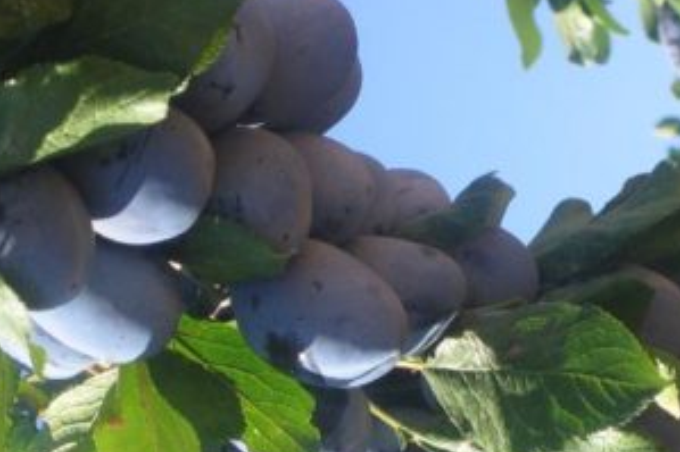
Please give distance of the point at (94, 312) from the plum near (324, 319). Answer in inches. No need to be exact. 2 in
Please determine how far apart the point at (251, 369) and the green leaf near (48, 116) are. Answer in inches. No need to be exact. 4 in
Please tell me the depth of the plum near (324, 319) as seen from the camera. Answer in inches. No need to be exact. 22 in
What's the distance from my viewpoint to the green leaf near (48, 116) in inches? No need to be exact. 21 in
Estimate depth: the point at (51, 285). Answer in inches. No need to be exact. 21 in
